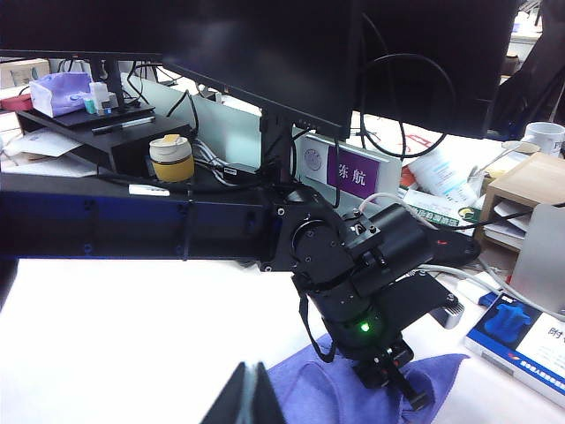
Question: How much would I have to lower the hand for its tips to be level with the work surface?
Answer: 34.2 cm

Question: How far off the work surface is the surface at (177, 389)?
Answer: 0.0 cm

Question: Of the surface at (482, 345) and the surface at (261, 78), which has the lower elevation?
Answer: the surface at (482, 345)

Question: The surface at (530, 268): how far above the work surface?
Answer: 6.2 cm

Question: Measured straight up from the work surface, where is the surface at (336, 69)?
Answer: 32.2 cm

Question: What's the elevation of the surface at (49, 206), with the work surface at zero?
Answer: 29.4 cm

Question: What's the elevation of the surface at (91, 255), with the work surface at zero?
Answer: 25.6 cm

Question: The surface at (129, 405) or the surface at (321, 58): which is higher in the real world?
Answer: the surface at (321, 58)

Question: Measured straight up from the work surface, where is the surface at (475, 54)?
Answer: 31.0 cm

